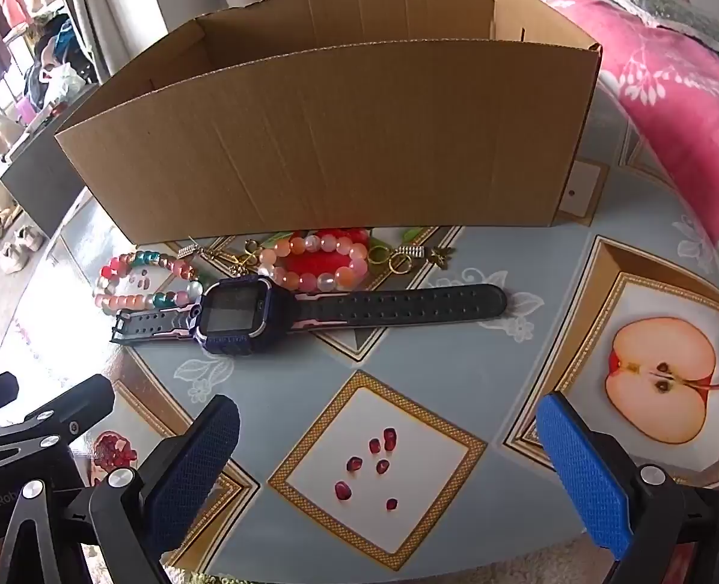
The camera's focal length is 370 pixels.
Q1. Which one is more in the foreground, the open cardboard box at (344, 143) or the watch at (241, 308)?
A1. The open cardboard box is closest.

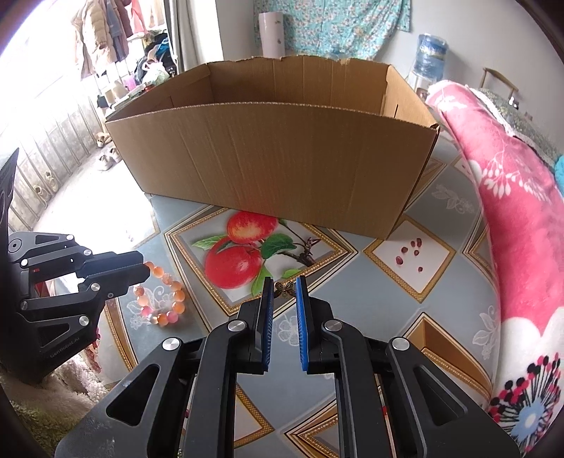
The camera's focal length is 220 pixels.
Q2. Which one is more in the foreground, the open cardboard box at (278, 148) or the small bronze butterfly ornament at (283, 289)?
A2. The open cardboard box is closest.

